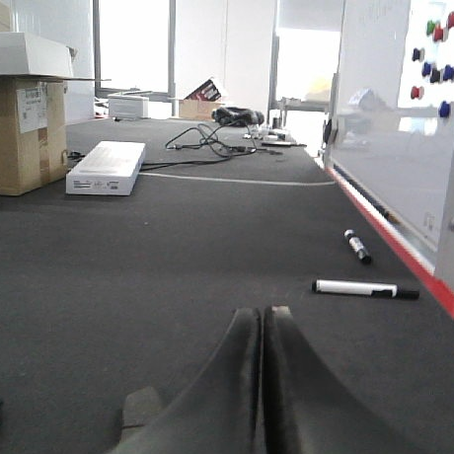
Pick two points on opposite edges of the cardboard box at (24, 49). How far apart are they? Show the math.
Physical size ≈ 7.9 cm
Edge pixels: (23, 74), (25, 33)
Apparent size = √((25 - 23)² + (74 - 33)²) = 41 px
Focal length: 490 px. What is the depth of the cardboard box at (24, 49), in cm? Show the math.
Depth = focal length · physical size / apparent size = 490 · 7.9 / 41 = 94.4 cm
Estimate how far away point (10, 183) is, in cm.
106.2
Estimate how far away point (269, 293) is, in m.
0.662
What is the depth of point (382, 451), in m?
0.064
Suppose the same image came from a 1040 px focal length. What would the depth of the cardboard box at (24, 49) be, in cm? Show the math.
Depth = focal length · physical size / apparent size = 1040 · 7.9 / 41 = 200.4 cm
